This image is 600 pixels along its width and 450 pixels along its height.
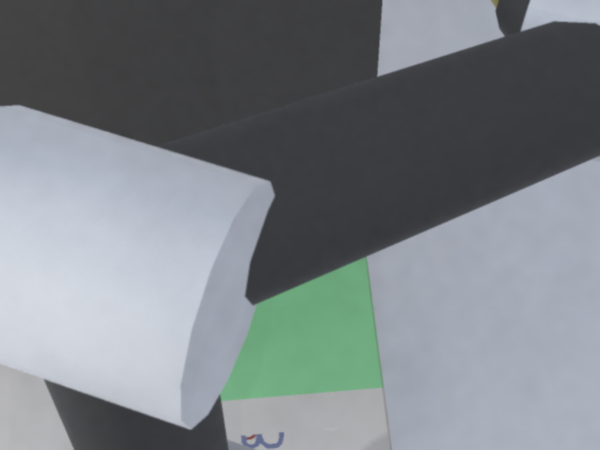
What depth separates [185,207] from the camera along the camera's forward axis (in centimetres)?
46.9

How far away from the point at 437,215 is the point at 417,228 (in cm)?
1.1

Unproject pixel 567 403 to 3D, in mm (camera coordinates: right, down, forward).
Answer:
(353, 236, 1735)

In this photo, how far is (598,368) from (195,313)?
1385mm

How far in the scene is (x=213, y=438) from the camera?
0.627 meters

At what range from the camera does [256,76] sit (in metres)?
0.966

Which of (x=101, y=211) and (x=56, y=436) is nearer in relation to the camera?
(x=101, y=211)

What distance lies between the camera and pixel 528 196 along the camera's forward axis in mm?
1898

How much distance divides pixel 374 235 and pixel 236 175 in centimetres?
9.2

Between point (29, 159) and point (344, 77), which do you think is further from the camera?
point (344, 77)

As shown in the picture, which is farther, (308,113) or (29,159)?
(308,113)

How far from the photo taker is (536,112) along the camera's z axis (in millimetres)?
621

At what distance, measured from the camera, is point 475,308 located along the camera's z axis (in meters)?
1.807

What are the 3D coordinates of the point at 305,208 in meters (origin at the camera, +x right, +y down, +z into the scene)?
(0.002, -0.007, 0.530)

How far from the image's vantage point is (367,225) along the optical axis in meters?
0.558

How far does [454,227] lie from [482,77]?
1270 millimetres

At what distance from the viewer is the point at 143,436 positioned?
570 mm

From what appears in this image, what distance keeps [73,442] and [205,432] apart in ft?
0.208

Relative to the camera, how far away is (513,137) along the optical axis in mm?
611

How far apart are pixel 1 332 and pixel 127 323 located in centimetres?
5.2

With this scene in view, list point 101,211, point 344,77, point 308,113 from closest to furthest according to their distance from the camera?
point 101,211 < point 308,113 < point 344,77

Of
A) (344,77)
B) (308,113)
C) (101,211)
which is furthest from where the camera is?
(344,77)

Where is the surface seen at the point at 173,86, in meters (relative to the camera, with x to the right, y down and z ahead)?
(-0.093, -0.102, 0.968)
